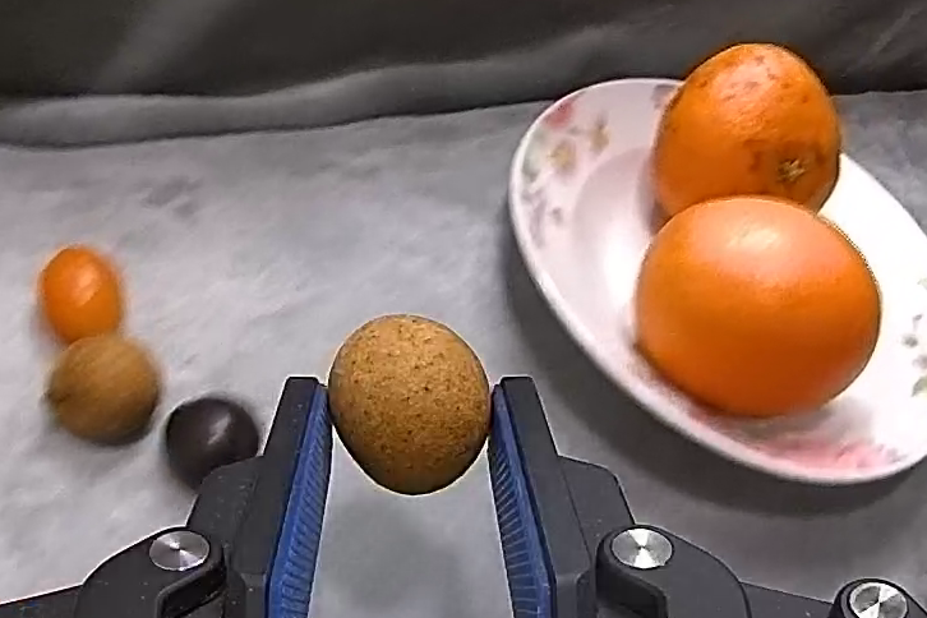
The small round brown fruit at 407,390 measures 2.4 cm across.
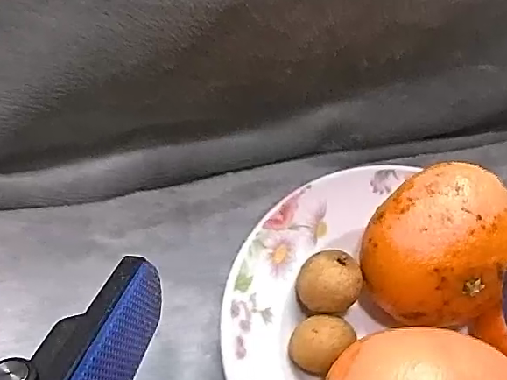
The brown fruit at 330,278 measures 2.6 cm across.
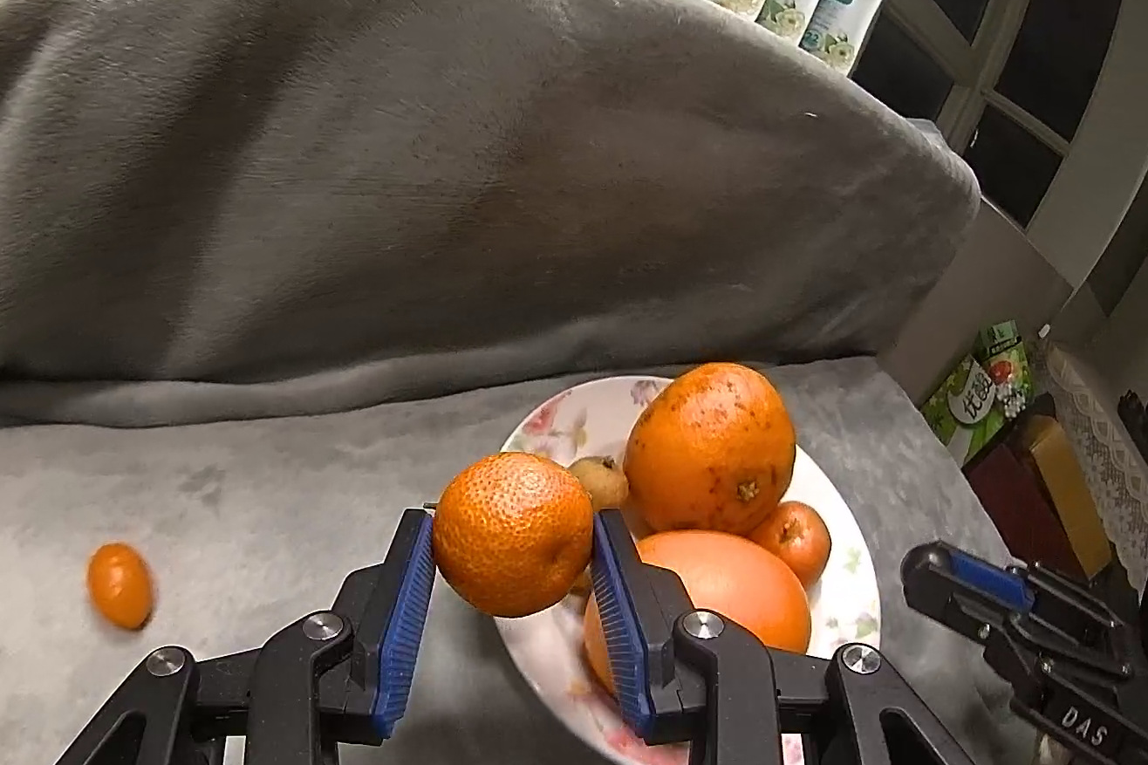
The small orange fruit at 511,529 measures 3.4 cm across.
